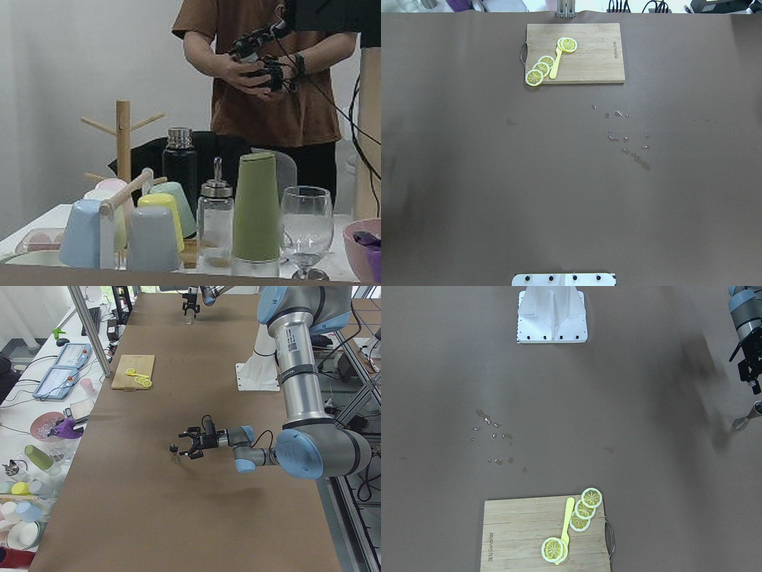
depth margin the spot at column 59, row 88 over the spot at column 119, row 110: 164 cm
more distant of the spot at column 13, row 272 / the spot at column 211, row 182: The spot at column 211, row 182
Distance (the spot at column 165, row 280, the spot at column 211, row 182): 26 cm
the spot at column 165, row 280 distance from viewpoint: 69 cm
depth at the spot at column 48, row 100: 270 cm
